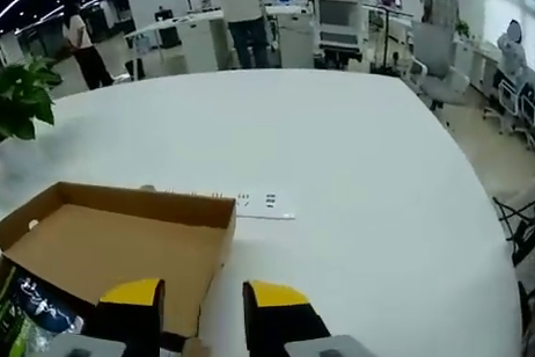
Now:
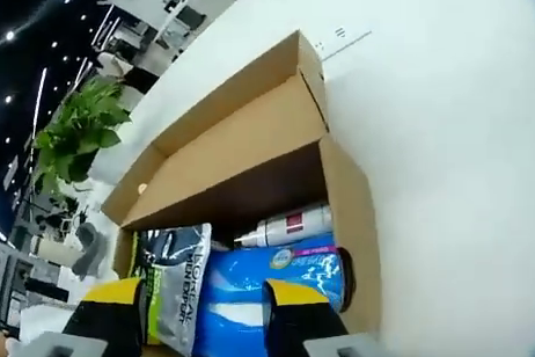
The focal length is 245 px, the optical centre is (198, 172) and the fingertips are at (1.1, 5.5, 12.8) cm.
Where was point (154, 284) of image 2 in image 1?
[21, 328]
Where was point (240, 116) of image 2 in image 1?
[142, 224]
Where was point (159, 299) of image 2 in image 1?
[23, 344]
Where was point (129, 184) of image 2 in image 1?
[20, 218]
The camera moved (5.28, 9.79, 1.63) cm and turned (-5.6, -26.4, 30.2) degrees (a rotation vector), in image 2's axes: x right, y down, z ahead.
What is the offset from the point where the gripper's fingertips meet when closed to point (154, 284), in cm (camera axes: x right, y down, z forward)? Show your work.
Same point in image 1: (21, 328)
Lens distortion: too large to triangulate
Estimated depth ≈ 23.2 cm
Right of the camera ≈ -4.5 cm
Down from the camera ≈ 11.6 cm
Offset = (right, down, depth) − fingertips = (-4.5, 11.6, 23.2) − (1.1, 5.5, 12.8) = (-5.6, 6.1, 10.4) cm
Is that point where the fingertips would close? no
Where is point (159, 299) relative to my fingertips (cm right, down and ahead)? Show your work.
Same point in image 1: (23, 344)
Lens distortion: too large to triangulate
Estimated depth ≈ 21.6 cm
Right of the camera ≈ -3.9 cm
Down from the camera ≈ 12.6 cm
Offset = (right, down, depth) − fingertips = (-3.9, 12.6, 21.6) − (1.1, 5.5, 12.8) = (-5.0, 7.1, 8.8) cm
Is that point where the fingertips would close? no
